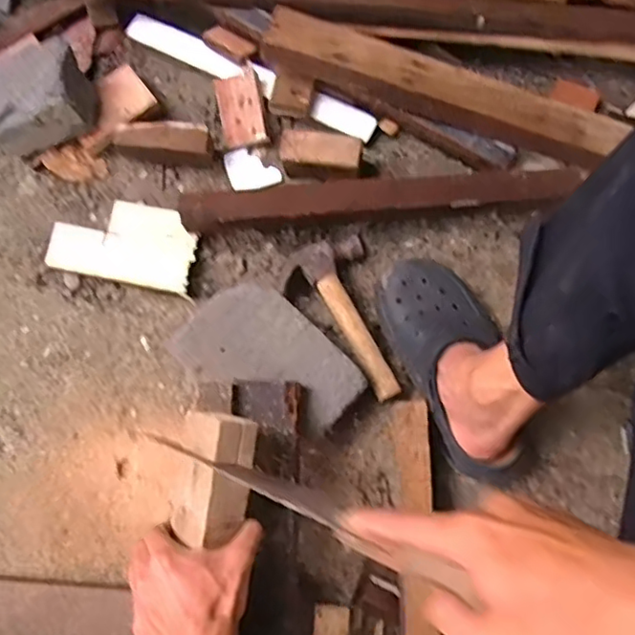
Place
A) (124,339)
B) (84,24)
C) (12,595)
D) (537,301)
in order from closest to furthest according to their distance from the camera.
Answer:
(537,301) < (12,595) < (124,339) < (84,24)

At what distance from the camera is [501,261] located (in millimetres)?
786

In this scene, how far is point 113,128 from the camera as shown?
2.604 ft

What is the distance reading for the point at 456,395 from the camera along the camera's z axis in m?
0.65

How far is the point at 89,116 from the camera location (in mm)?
769

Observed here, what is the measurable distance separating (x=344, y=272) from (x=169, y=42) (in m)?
0.38

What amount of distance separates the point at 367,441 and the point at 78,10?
686 millimetres

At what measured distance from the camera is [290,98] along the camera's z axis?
779 millimetres

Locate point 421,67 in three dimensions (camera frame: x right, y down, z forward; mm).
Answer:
(121, -293, 734)

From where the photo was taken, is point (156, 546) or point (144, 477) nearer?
point (156, 546)

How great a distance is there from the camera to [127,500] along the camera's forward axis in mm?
733

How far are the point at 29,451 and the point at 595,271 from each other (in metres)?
0.64

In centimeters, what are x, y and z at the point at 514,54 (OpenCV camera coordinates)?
(25.4, -34.1, 81.3)

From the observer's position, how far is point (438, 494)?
0.73 m

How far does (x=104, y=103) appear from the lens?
807mm

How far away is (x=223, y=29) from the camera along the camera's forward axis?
80.4 cm

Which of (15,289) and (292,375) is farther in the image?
(15,289)

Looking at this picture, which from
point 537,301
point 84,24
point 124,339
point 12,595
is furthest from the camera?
point 84,24

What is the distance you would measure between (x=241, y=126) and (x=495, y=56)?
34.1cm

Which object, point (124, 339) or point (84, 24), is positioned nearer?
point (124, 339)

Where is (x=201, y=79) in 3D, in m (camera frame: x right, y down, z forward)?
(-0.156, -0.319, 0.841)

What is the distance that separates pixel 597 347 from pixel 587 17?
0.50 meters

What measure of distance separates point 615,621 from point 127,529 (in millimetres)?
576
